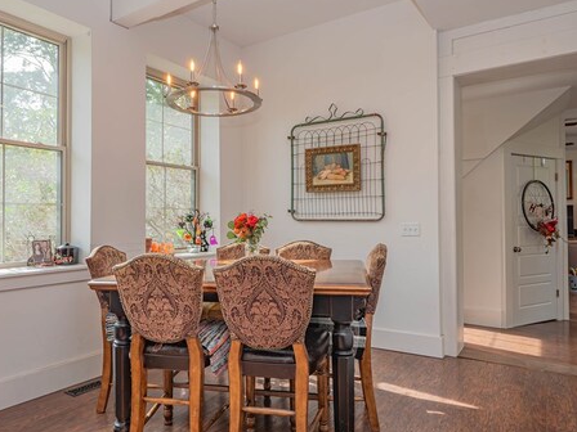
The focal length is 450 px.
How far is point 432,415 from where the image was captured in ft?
8.57

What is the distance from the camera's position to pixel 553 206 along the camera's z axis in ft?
18.1

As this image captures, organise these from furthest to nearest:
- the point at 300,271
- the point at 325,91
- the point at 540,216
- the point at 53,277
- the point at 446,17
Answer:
the point at 540,216 > the point at 325,91 > the point at 446,17 > the point at 53,277 > the point at 300,271

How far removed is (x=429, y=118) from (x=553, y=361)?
2.23 meters

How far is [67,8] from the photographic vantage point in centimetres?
312

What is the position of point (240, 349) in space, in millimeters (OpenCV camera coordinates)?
(-215, 590, 1968)

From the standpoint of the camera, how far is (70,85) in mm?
3373

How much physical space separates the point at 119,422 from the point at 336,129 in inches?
123

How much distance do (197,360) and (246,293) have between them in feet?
1.41

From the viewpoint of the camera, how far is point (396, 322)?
3.99 meters

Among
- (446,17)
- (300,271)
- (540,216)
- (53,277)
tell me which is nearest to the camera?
(300,271)

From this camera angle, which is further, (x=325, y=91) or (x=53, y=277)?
(x=325, y=91)

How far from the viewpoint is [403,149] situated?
3.98 meters

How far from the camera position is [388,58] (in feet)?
13.3

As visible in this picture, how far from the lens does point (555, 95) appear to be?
476 centimetres

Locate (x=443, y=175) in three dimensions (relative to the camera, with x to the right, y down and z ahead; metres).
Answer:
(1.31, -0.34, 3.83)

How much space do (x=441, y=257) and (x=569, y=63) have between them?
1796 millimetres

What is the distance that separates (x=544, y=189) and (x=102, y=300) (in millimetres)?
5123

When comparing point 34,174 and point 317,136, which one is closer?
point 34,174

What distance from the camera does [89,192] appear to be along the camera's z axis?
10.8 ft

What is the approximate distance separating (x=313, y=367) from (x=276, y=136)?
10.1 ft

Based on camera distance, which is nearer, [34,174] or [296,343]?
[296,343]

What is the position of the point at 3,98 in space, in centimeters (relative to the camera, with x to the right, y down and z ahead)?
(-195, -80, 298)
